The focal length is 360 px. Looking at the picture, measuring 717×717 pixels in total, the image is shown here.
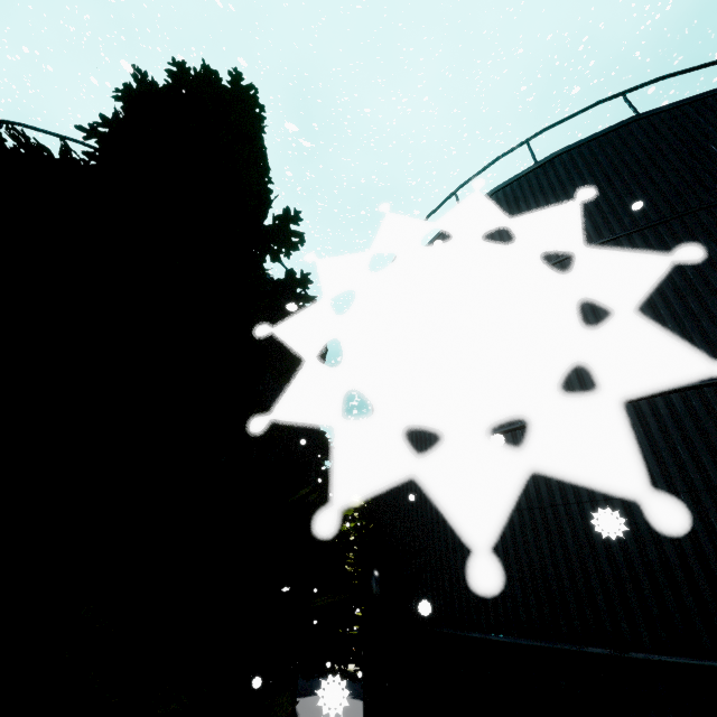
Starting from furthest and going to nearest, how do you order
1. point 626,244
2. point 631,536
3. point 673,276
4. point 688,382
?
point 626,244 → point 673,276 → point 688,382 → point 631,536

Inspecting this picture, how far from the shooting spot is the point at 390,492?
9312 mm

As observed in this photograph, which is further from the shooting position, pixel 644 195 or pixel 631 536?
pixel 644 195

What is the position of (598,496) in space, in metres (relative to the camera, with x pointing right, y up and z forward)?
(3.44, -1.98, 5.12)

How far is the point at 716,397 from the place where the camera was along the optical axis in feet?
15.8

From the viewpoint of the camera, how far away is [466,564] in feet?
20.7

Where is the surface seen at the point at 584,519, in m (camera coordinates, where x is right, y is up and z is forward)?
(3.24, -2.31, 5.14)

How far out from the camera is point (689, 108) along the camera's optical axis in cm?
733

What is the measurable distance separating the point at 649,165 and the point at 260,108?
7.34 meters

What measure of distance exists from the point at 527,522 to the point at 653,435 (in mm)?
2218

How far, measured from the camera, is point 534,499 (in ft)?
18.8

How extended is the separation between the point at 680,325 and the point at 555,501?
328cm

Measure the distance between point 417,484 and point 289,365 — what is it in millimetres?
5021

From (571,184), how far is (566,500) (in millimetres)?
6519

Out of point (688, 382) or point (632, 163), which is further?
point (632, 163)

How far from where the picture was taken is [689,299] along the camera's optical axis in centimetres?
554

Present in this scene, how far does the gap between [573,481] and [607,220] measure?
5.00 metres

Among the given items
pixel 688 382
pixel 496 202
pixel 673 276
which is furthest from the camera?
pixel 496 202

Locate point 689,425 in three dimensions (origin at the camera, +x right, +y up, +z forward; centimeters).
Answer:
(446, -90, 483)

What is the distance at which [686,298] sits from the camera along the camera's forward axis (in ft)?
18.3

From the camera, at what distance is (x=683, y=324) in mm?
5418

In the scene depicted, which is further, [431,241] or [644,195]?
[431,241]

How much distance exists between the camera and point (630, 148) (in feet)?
24.3
